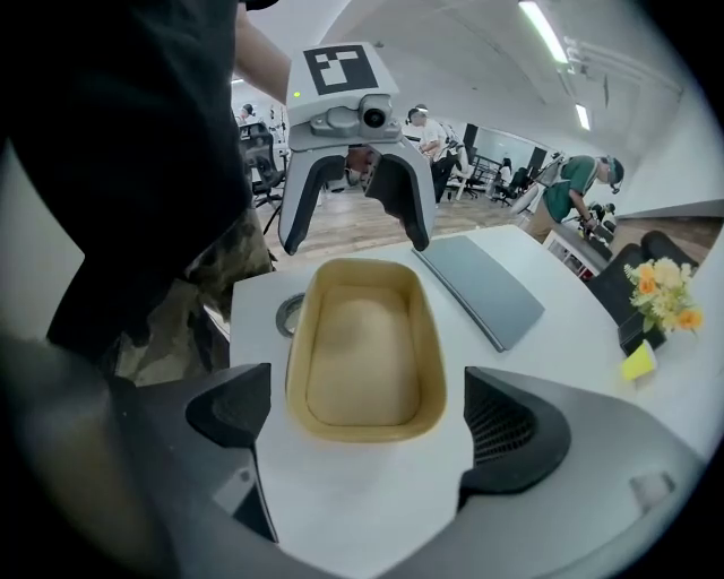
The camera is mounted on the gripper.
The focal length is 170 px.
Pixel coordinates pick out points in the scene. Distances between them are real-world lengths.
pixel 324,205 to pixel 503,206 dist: 4606 mm
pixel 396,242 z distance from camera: 1712 mm
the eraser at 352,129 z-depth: not in frame
